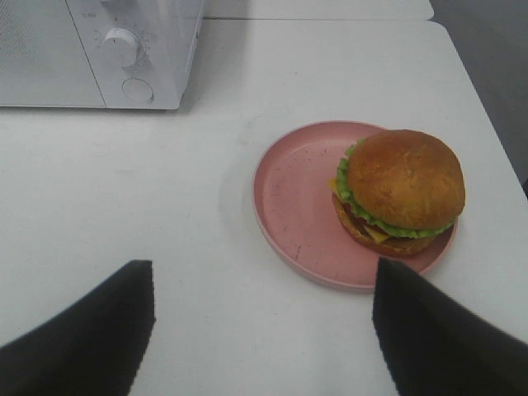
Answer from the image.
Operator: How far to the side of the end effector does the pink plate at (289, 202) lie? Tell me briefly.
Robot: 0.035 m to the right, roughly.
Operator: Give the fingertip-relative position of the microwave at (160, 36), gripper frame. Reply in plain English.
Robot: 0.103 m to the left, 0.059 m up and 0.372 m forward, relative to the hand.
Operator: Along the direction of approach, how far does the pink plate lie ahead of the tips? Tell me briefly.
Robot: Approximately 0.306 m.
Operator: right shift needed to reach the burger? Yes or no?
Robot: Yes
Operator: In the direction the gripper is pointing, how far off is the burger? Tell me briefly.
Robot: 0.216 m more.
